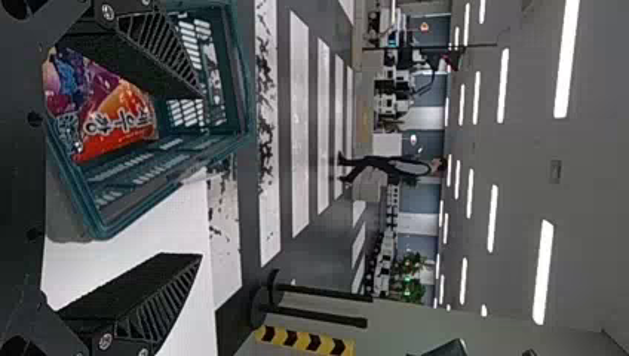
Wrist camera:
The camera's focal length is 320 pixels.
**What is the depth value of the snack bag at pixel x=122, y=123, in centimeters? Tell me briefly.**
It's about 41 cm away.

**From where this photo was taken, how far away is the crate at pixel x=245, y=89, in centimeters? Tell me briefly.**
48 cm, roughly.

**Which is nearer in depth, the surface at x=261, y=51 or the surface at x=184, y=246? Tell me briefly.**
The surface at x=184, y=246, I think.

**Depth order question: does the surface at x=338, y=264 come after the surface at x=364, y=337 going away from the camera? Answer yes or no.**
yes

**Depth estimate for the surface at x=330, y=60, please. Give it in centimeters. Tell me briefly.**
Close to 451 cm.

